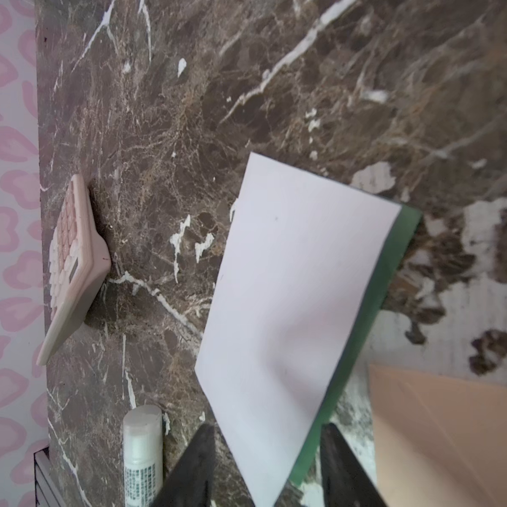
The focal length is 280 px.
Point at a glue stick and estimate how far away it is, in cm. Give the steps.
Pixel: (145, 418)
Endpoints: (123, 456), (162, 456)
Size in the image = 162 - 123 = 39 px
Real size ~ 2.5 cm
Distance = focal length * real size / size in the image = 280 * 2.5 / 39 = 17.9 cm
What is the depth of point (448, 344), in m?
0.092
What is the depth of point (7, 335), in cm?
45.3
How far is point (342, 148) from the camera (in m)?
0.113
